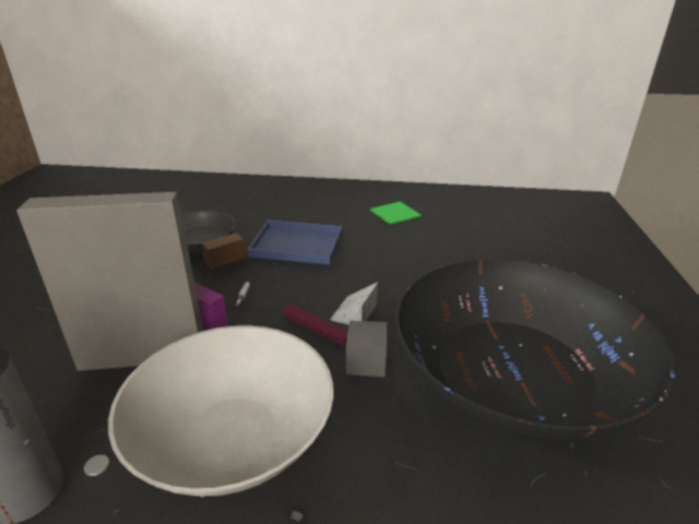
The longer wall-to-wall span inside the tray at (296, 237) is 11.3 cm.
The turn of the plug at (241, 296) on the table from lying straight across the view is 84°.
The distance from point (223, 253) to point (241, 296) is 9.4 cm.
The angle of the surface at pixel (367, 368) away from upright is 0°.
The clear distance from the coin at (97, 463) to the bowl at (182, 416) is 3.5 cm.
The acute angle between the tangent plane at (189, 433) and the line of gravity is 87°.
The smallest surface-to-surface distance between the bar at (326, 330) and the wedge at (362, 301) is 1.2 cm.
